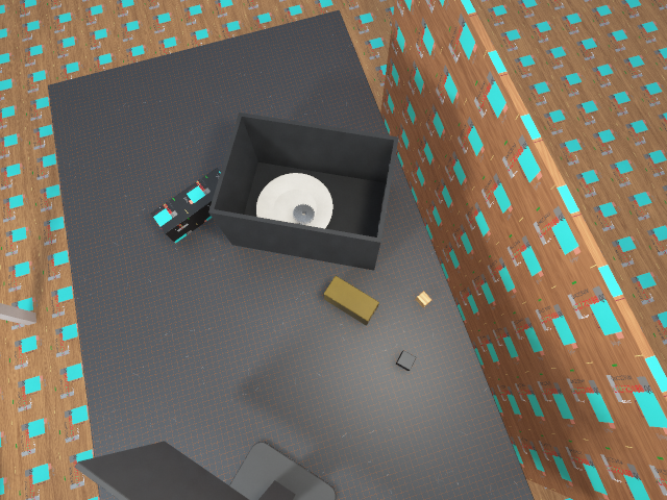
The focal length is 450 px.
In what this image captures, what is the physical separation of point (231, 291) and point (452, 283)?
943 millimetres

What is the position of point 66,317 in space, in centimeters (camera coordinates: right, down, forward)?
(-120.4, 30.3, 203.5)

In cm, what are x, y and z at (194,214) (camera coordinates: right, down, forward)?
(-35.4, -9.1, 114.8)

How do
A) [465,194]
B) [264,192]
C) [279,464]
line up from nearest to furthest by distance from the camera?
[279,464] → [264,192] → [465,194]

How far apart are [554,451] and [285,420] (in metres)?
0.799

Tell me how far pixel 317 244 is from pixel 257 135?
32.3 cm

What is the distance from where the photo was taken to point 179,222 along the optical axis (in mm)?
1138

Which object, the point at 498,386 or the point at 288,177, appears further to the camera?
the point at 498,386

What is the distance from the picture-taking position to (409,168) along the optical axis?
1.882m

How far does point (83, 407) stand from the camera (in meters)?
1.911

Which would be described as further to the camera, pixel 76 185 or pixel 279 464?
pixel 76 185

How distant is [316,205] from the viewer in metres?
1.217

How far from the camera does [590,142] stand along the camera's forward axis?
2.251m

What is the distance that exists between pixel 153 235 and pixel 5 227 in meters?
1.469

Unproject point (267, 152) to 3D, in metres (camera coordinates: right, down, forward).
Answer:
(-0.176, -0.260, 1.204)

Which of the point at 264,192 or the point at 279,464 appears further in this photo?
the point at 264,192

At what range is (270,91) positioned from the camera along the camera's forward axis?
134.4cm

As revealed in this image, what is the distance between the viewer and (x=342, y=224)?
3.947ft

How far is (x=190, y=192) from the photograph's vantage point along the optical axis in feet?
3.817

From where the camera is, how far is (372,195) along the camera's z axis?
1.228 m

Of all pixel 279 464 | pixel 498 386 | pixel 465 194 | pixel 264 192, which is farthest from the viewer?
pixel 498 386

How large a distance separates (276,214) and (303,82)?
43.2 centimetres

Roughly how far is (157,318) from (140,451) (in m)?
0.411
